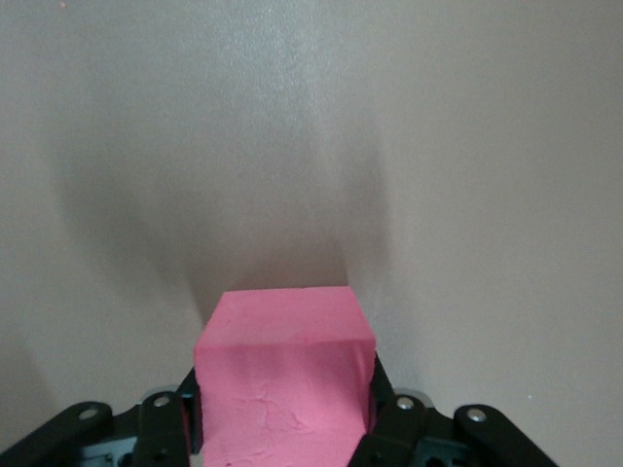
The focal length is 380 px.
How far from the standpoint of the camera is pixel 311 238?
0.582 feet

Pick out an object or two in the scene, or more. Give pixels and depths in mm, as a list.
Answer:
- block [284, 370]: 123 mm

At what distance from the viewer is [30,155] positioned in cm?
16.2

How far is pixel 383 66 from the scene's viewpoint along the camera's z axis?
16.7 centimetres

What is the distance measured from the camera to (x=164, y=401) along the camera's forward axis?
11.4 centimetres

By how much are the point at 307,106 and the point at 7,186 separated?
5.35 inches

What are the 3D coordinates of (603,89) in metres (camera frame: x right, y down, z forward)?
(0.136, -0.070, 0.176)

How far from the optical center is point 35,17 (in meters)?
0.15

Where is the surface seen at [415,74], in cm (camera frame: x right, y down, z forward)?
(4.5, -7.3, 16.8)

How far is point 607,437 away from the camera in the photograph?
0.21 metres

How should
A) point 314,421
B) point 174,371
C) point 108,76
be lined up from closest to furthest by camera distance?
point 314,421 < point 108,76 < point 174,371

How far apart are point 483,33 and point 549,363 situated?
16.8cm

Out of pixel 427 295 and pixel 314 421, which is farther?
pixel 427 295

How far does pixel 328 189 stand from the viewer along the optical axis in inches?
6.86

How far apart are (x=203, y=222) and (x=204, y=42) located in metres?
0.08

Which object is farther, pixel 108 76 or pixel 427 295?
pixel 427 295

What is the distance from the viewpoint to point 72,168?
16.4 cm

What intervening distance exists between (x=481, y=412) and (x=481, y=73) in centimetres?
14.3
